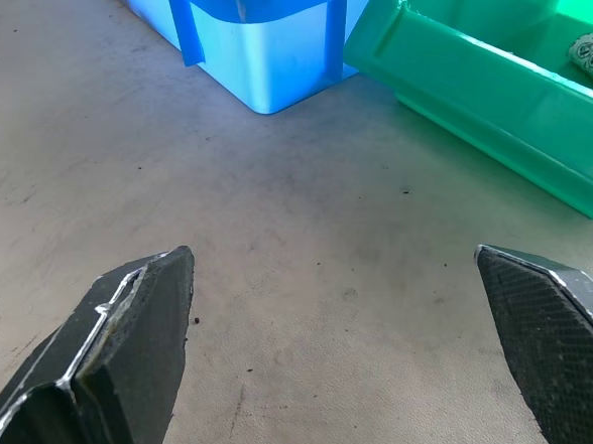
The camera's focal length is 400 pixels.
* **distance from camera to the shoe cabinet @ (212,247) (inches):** No shoe cabinet in view.
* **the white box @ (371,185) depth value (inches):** Not in this picture.
* **green bin visible:** 1.
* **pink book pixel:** Pink book not found.
